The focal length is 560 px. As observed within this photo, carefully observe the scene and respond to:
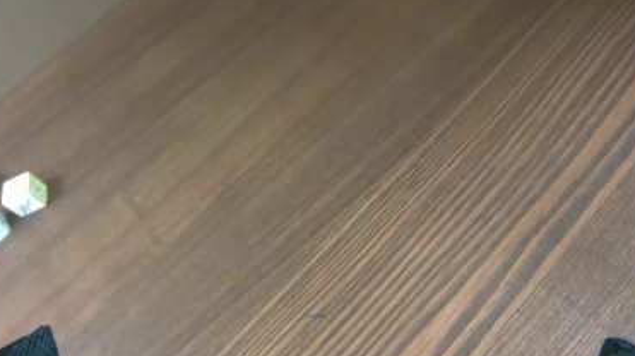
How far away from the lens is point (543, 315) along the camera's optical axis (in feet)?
1.246

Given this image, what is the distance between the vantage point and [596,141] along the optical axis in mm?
437

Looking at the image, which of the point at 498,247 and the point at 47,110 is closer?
the point at 498,247

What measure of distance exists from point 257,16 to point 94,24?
0.252 metres

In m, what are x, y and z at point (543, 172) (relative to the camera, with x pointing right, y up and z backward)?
(0.178, 0.005, -0.435)

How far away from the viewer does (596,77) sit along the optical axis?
468mm

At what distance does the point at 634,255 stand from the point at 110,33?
648mm

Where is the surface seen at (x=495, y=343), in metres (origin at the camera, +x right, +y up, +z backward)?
(0.122, -0.112, -0.380)

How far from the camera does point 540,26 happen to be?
0.517m

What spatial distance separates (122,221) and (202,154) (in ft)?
0.329

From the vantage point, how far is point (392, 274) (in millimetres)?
428

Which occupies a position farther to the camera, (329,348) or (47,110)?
(47,110)

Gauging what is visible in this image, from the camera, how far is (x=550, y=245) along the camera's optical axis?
40.3cm

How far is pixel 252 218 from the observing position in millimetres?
496

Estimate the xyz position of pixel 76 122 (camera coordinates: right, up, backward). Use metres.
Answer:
(-0.281, 0.065, -0.648)

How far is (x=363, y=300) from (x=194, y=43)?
39.1cm

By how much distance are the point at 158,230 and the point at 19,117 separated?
0.993 feet

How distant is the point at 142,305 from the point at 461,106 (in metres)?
0.328

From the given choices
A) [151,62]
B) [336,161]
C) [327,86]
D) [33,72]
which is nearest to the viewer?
[336,161]

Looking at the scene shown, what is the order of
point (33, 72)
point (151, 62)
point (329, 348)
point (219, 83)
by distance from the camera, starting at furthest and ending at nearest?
point (33, 72) → point (151, 62) → point (219, 83) → point (329, 348)

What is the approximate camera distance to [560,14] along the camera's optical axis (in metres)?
0.518

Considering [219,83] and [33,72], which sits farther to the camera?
[33,72]

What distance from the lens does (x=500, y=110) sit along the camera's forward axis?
1.570 ft
